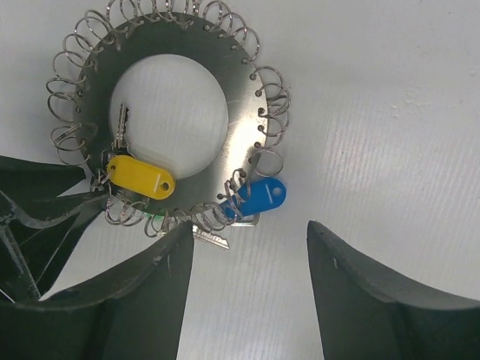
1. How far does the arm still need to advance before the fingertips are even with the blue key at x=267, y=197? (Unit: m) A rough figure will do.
About 0.07m
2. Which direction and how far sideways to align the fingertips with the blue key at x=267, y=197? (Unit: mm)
Right by 13mm
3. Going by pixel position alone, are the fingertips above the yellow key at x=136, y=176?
No
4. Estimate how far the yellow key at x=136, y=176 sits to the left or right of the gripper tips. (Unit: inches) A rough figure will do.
Left by 3in
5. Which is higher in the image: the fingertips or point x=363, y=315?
The fingertips
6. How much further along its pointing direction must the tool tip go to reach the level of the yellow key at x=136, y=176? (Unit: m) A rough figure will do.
About 0.08m
